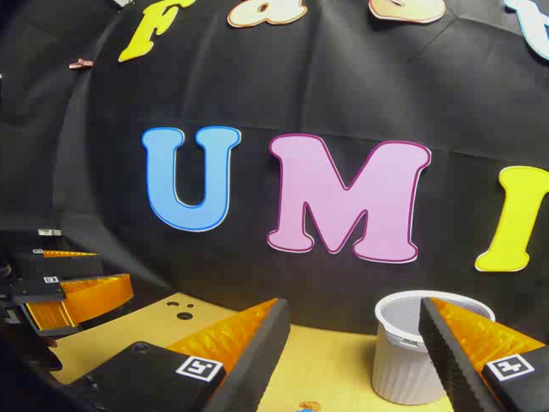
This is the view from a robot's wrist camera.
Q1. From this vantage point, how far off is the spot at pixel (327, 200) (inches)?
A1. approx. 19.4 in

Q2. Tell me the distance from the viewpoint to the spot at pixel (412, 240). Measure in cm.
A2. approx. 46.3 cm

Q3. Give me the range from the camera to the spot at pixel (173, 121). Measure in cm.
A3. approx. 59.0 cm

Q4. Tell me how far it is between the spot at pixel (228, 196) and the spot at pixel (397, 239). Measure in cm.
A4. approx. 36.1 cm

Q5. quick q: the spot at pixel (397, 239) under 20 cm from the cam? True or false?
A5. false

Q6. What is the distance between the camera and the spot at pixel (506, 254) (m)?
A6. approx. 0.390 m

